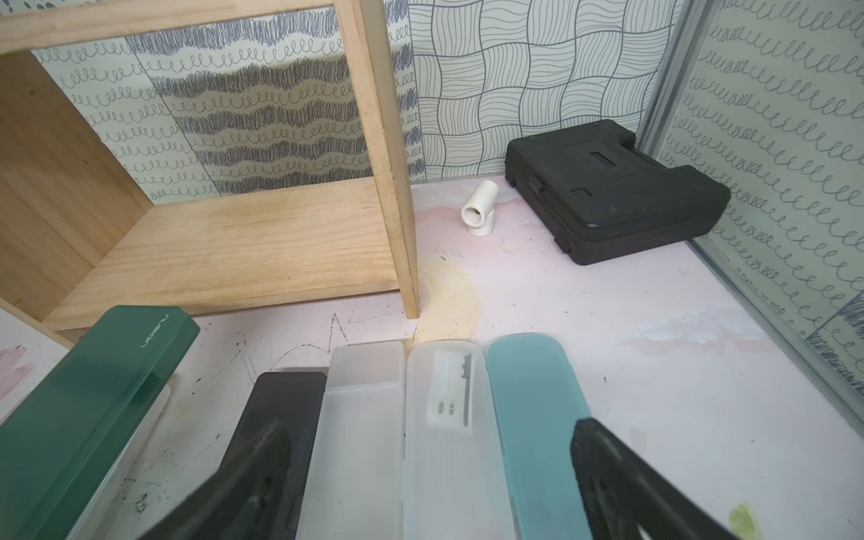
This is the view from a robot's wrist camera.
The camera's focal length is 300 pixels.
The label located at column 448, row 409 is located 17.7 centimetres from the end effector's fingertips.
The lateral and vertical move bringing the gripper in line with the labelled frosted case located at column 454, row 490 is 1.8 centimetres right and 14.8 centimetres down.
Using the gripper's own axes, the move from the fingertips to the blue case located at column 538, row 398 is 9.4 centimetres right, 12.5 centimetres down and 12.3 centimetres forward.
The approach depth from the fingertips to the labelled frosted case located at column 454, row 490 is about 6.6 centimetres.
